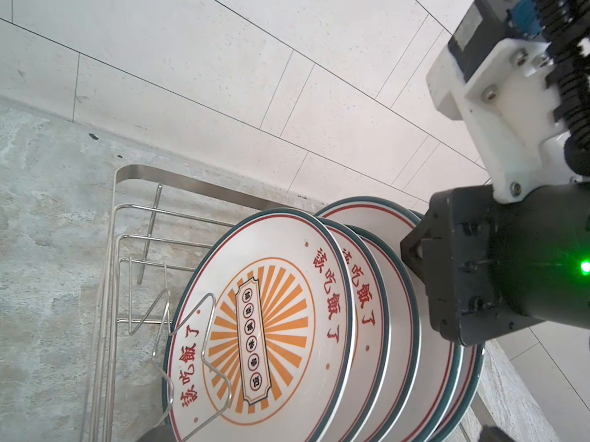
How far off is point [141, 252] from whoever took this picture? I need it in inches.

approximately 13.5 in

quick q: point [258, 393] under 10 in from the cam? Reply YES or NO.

YES

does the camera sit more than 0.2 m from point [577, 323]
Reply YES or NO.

NO

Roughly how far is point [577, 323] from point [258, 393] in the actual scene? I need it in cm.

approximately 18.0 cm

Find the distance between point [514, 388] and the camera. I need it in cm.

approximately 49.7 cm

